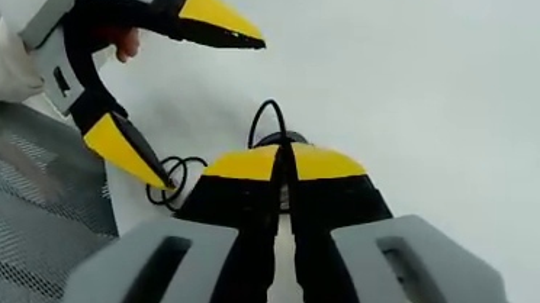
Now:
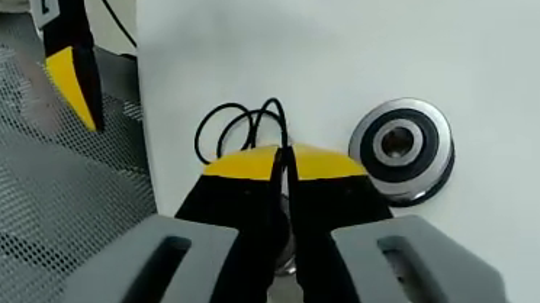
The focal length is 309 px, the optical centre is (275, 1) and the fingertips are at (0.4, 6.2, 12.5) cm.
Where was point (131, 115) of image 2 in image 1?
[103, 191]
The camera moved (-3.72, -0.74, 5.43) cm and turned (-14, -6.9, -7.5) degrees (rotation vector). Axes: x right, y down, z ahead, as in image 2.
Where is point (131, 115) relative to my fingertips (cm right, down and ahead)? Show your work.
Same point in image 1: (103, 191)
Lens distortion: too large to triangulate
Depth ≈ 25.0 cm
Right of the camera ≈ -13.3 cm
Down from the camera ≈ 10.6 cm
Offset = (right, down, depth) - fingertips = (-13.3, 10.6, 25.0) - (0.4, 6.2, 12.5) = (-13.7, 4.4, 12.5) cm
Between the fingers? no
